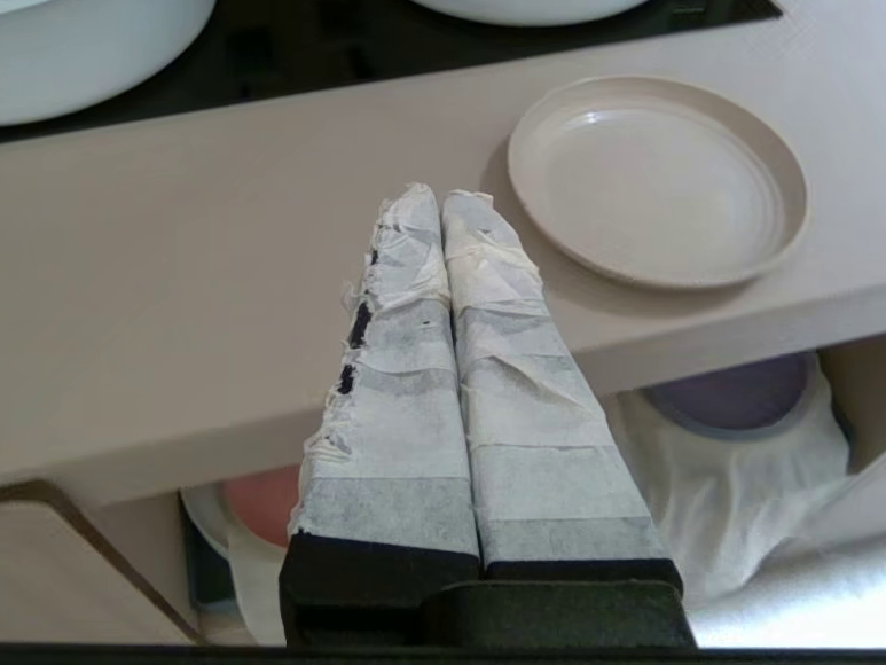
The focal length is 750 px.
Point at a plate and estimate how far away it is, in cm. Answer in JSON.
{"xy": [657, 180], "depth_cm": 53.5}
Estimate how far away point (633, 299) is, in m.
0.471
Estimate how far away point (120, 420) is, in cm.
42.8
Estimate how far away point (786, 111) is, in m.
0.580
